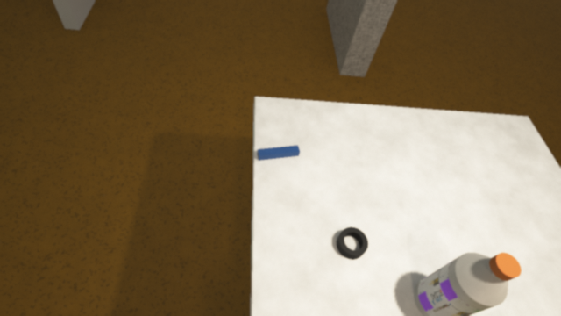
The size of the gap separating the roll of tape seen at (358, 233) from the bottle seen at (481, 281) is 4 inches.
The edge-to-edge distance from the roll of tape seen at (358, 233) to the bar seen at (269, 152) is 7 inches.
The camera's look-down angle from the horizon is 53 degrees.
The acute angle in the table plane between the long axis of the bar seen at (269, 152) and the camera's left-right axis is 13 degrees.
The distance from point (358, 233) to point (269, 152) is 9 inches.
